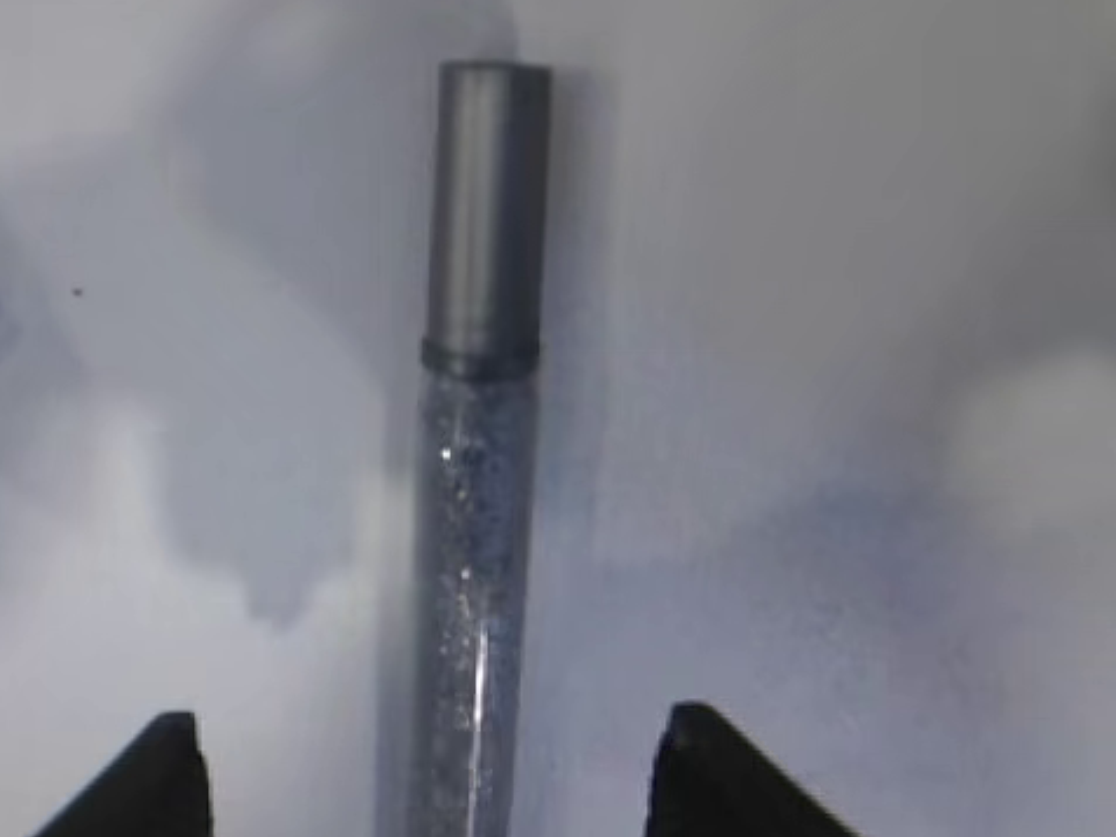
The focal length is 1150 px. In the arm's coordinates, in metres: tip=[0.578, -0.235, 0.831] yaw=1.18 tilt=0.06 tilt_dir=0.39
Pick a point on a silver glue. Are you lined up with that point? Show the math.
Silver glue: at (467, 664)
Going straight down, the gripper lands at: (414, 630)
Error right in the picture ≈ 0.006 m
Error up in the picture ≈ -0.005 m
Picture right, in the arm's axes = (cos(yaw), sin(yaw)) = (cos(1.18), sin(1.18)) = (0.381, 0.925)
Picture up, in the arm's axes = (-sin(yaw), cos(yaw)) = (-0.925, 0.381)
Move = error right × picture right + error up × picture up = 0.006 × (0.381, 0.925) + (-0.005) × (-0.925, 0.381) = (0.007, 0.004) m
Goal = tip + move = (0.578, -0.235) + (0.007, 0.004) = (0.585, -0.231) m
Distance to move = √(0.007² + 0.004²) = 0.008 m
Lined up (within 0.02 m)? 0.008 < 0.02, so yes
